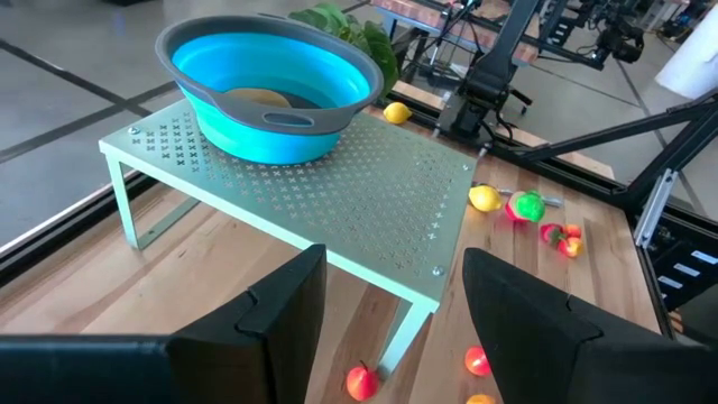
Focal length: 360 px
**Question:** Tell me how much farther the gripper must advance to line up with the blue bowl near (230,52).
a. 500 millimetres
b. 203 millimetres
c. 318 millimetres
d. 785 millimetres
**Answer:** c.

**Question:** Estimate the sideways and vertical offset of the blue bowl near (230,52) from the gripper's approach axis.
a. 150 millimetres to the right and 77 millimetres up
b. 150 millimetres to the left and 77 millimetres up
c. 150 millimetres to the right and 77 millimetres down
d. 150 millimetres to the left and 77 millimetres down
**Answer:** b.

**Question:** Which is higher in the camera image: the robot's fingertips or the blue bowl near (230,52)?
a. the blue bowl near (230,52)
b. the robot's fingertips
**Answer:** a.

